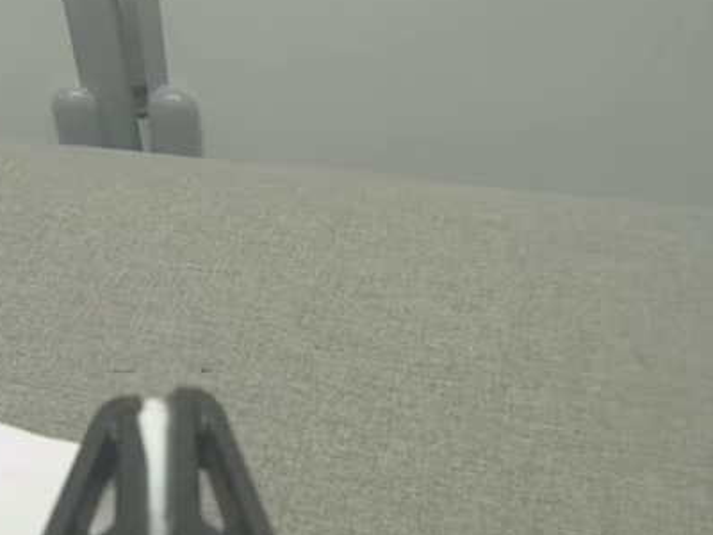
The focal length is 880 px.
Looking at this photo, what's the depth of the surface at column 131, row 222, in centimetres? Close to 31.2 centimetres.
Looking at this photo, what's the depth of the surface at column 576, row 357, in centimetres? Close to 26.9 centimetres.
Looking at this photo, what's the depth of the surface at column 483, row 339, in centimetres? Close to 27.2 centimetres.
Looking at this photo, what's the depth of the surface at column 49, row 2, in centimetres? Close to 59.1 centimetres.
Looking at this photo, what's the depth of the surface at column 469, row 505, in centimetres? Close to 22.2 centimetres.
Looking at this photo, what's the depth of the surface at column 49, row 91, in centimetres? Close to 63.5 centimetres.
